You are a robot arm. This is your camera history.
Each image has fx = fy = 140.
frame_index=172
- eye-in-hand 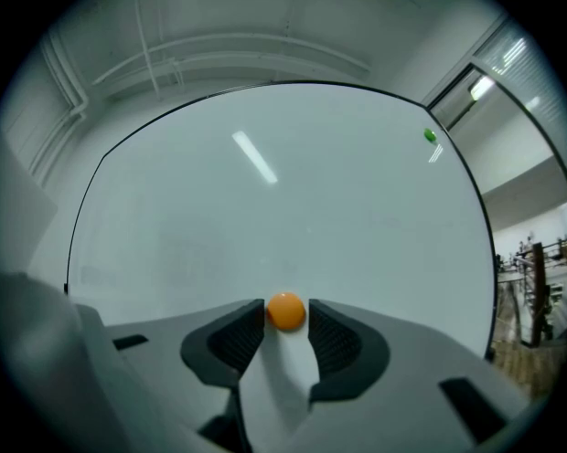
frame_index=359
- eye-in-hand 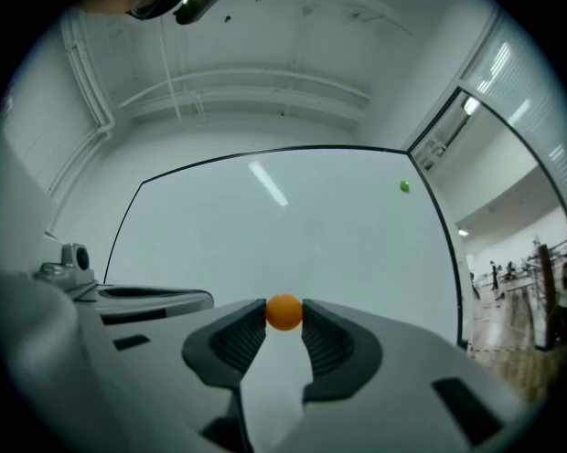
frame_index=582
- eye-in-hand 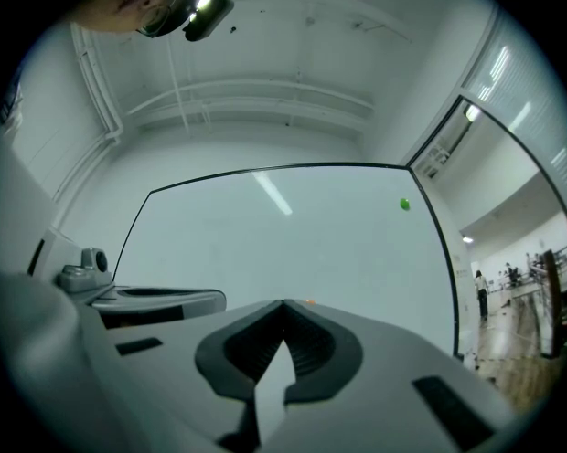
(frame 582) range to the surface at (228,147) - 139.4 centimetres
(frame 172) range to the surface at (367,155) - 14.6 centimetres
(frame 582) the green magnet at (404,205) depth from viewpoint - 29.7 centimetres
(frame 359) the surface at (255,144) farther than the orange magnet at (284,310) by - 120.6 centimetres
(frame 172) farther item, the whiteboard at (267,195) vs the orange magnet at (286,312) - the whiteboard
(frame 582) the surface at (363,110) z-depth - 142.2 centimetres
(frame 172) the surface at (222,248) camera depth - 12.5 centimetres
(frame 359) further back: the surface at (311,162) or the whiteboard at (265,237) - the surface at (311,162)
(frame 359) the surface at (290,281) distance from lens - 24.2 centimetres
